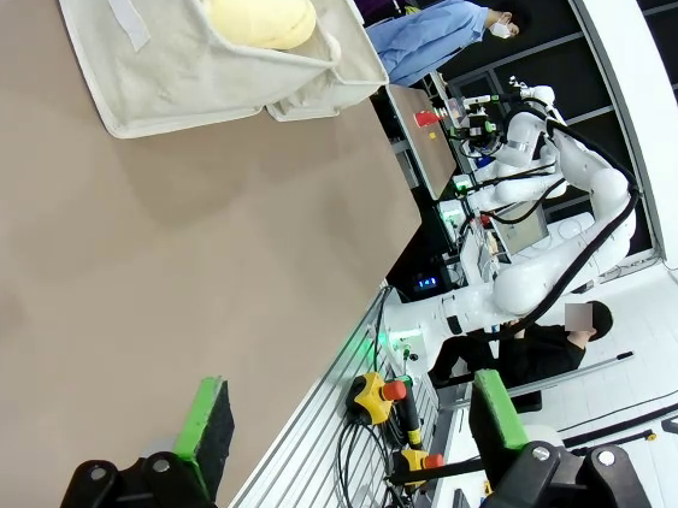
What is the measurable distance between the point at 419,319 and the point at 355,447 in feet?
1.21

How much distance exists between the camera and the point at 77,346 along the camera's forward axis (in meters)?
0.26

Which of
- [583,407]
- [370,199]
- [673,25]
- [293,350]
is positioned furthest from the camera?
[673,25]

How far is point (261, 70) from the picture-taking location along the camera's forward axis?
1.239 feet

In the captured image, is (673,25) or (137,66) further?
(673,25)

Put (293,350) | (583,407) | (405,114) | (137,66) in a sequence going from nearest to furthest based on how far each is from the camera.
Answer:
(137,66)
(293,350)
(405,114)
(583,407)

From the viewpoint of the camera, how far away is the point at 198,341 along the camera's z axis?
363 millimetres

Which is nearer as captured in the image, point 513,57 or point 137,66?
point 137,66

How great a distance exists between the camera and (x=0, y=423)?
0.19 metres

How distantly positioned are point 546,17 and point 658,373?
10.859 feet

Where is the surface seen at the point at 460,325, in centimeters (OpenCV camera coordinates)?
(28.7, 16.9, 99.6)

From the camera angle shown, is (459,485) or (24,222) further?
(459,485)

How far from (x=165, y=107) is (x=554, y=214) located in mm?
4406

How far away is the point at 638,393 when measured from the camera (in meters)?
2.34

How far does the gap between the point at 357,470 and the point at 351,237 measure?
1.413ft

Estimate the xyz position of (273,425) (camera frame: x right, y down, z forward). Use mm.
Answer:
(-65, 170, 407)

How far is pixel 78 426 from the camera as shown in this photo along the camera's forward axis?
23.7 cm

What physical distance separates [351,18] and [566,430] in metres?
2.70

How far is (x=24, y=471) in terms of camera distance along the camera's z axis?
19.0 centimetres

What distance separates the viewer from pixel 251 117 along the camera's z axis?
561 mm

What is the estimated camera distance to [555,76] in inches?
144.00

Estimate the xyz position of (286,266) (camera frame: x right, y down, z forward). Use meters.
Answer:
(-0.064, 0.015, 0.524)

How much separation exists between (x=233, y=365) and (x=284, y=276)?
0.493 feet
